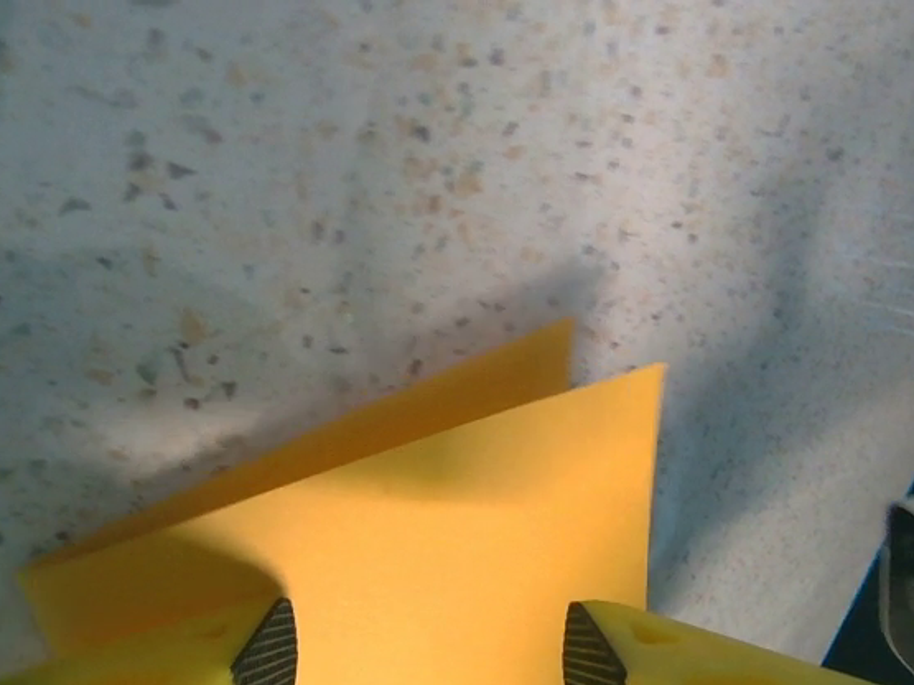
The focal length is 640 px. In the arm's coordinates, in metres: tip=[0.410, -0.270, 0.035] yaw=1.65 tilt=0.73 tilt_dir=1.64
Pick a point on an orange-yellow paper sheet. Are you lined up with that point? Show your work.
Orange-yellow paper sheet: at (429, 559)
Going straight down, the gripper lands at: (382, 589)
Gap right in the picture ≈ 0.008 m
Gap up in the picture ≈ 0.001 m
Picture right, in the arm's axes = (cos(yaw), sin(yaw)) = (cos(1.65), sin(1.65)) = (-0.079, 0.997)
Picture up, in the arm's axes = (-sin(yaw), cos(yaw)) = (-0.997, -0.079)
Move = gap right × picture right + gap up × picture up = 0.008 × (-0.079, 0.997) + 0.001 × (-0.997, -0.079) = (-0.002, 0.008) m
New position = tip + move = (0.410, -0.270) + (-0.002, 0.008) = (0.408, -0.262) m
Length of the move = √((-0.002)² + 0.008²) = 0.008 m
Lined up (within 0.02 m)? 0.008 < 0.02, so yes
